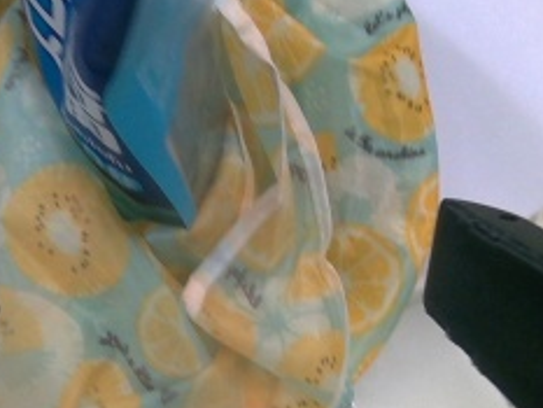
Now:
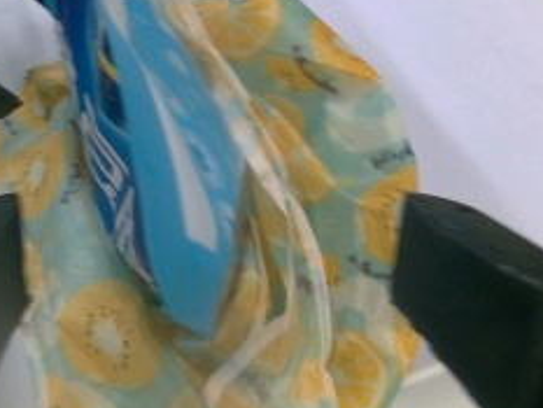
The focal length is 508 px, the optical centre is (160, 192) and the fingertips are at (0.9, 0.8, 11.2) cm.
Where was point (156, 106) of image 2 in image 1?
out of view
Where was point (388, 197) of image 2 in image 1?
[387, 54]
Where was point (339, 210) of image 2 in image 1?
[330, 77]
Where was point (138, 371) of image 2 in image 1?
[101, 270]
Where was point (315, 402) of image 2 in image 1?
[318, 299]
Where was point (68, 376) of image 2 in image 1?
[18, 286]
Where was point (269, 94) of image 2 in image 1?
out of view
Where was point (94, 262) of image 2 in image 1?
[43, 145]
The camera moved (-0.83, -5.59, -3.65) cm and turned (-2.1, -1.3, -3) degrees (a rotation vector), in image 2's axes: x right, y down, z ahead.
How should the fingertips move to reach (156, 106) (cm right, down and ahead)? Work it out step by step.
Match in image 1: out of view, so can't triangulate
Depth by eye ~ 15.6 cm
Right of the camera = (x - centre x) * depth / focal length = (156 - 160) * 15.6 / 508 = -0.1 cm
Down from the camera = (y - centre y) * depth / focal length = (106 - 192) * 15.6 / 508 = -2.6 cm
From the fingertips = (right, down, depth) - fingertips = (-0.1, -2.6, 15.6) - (0.9, 0.8, 11.2) = (-1.0, -3.4, 4.4) cm
Would closing now pinch that exact spot? no
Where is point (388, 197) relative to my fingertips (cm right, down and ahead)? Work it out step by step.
Match in image 1: (387, 54)
Lens distortion: small
Without the rotation = (387, 54) rotated by (2.1, 1.3, 3) degrees = (411, 45)
Parallax in y = 45 - 197 = -152 px
Pixels from centre = 45 - 192 = -147 px
Depth = (focal length * move down - pixels from centre * move ahead) / parallax = (508 * (-5.59) - (-147) * (-3.65)) / (-152) = (-2839.72 - 536.55) / (-152) = -3376.27 / (-152) = 22.2 cm
Right of the camera = (x - centre x) * depth / focal length = (388 - 160) * 22.2 / 508 = 10.0 cm
Down from the camera = (y - centre y) * depth / focal length = (197 - 192) * 22.2 / 508 = 0.2 cm
From the fingertips = (right, down, depth) - fingertips = (10.0, 0.2, 22.2) - (0.9, 0.8, 11.2) = (9.1, -0.6, 11.0) cm
Would closing now pinch that exact spot? no
